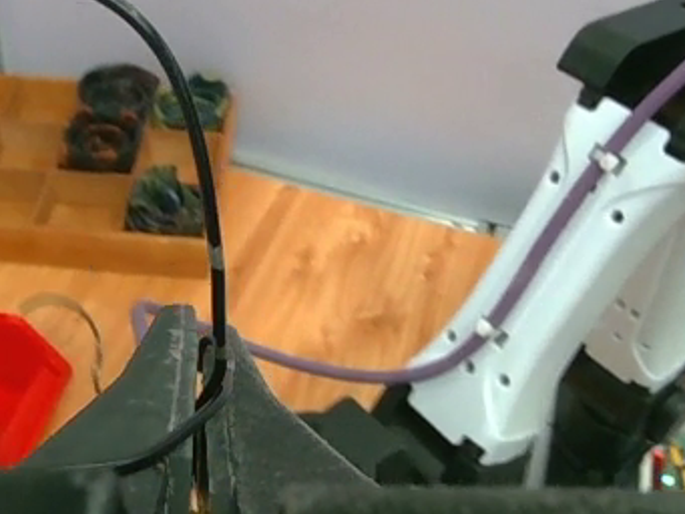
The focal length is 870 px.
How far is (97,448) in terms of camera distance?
0.277 feet

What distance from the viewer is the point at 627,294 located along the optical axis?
1.816ft

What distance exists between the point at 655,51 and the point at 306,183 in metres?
0.64

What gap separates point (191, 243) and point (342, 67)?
10.94 inches

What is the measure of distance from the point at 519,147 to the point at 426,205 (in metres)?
0.13

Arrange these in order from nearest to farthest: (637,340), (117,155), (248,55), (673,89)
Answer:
(673,89) → (637,340) → (117,155) → (248,55)

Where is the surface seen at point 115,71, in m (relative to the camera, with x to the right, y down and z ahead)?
(-0.257, -0.209, 0.946)

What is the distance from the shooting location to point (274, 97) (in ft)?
3.25

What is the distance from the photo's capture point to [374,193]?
3.385 feet

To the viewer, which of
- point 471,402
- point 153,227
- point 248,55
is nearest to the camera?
point 471,402

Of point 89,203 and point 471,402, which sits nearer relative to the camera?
point 471,402

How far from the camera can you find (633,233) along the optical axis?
16.00 inches

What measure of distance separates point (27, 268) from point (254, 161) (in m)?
0.33

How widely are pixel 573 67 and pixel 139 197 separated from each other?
498 mm

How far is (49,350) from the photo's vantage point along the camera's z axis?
0.68 meters

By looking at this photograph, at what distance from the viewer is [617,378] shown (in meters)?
0.62

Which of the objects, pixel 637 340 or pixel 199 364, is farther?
pixel 637 340

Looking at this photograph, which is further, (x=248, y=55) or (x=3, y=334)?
(x=248, y=55)

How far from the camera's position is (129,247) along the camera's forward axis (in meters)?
0.81

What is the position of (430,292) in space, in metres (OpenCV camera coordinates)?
(0.080, 0.033, 0.859)

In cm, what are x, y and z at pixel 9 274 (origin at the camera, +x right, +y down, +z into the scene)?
(-32.4, 1.7, 80.5)

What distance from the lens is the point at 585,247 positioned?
411 millimetres

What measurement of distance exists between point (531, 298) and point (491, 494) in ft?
1.30
